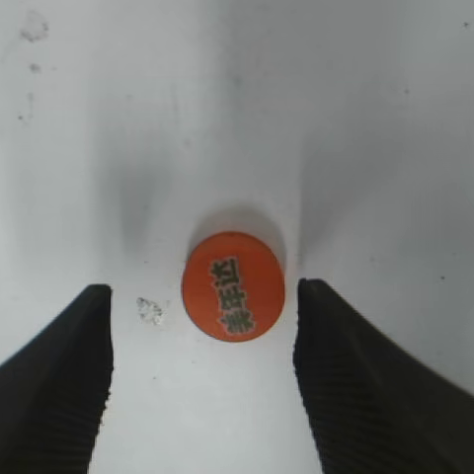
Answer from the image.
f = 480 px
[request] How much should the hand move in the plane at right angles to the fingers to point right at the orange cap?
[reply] 8 millimeters to the right, 3 millimeters up
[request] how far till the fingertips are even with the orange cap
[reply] 10 millimeters
